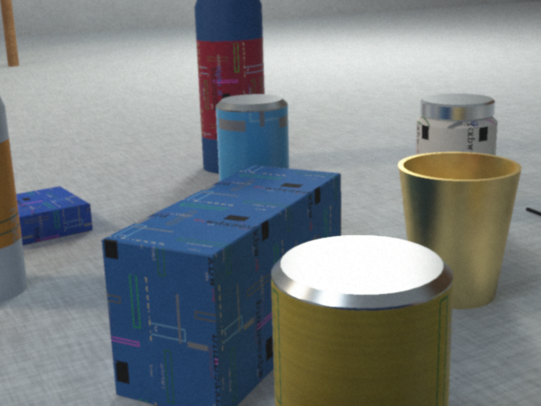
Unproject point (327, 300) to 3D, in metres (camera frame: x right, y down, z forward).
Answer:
(0.021, 0.037, 0.299)

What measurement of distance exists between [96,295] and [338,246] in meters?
0.289

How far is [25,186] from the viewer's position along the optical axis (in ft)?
2.917

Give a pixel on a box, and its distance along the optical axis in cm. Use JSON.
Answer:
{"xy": [51, 214], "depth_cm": 70.4}

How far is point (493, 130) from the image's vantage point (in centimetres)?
70.6

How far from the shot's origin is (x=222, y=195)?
1.613 feet

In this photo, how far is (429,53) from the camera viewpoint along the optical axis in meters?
2.022

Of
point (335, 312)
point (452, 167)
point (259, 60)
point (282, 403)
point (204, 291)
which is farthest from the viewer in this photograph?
point (259, 60)

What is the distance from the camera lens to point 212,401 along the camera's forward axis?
415 mm

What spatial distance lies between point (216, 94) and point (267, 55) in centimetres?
123.0

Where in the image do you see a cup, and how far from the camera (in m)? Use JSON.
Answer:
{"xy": [461, 216], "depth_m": 0.516}

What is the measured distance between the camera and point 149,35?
2.851 m

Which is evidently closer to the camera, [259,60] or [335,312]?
[335,312]

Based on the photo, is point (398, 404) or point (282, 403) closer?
point (398, 404)

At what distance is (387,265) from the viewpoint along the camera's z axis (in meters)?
0.324

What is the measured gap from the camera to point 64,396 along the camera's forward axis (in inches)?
17.56

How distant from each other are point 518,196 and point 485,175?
9.45 inches

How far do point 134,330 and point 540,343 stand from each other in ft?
0.815

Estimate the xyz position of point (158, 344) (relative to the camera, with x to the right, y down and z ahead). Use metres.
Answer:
(-0.059, 0.075, 0.421)
